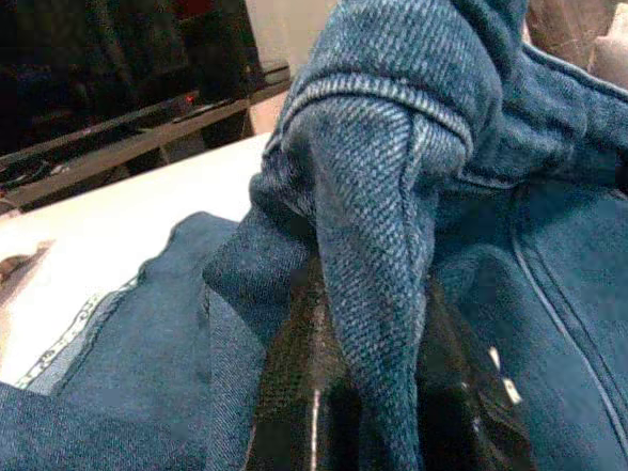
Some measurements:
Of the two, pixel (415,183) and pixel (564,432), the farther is pixel (564,432).
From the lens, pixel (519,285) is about 110 mm away.
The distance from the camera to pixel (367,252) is 60 mm.
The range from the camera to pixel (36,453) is 155 mm.
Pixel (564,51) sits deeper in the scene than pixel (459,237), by 619 mm.
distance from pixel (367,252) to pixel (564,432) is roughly 72 mm
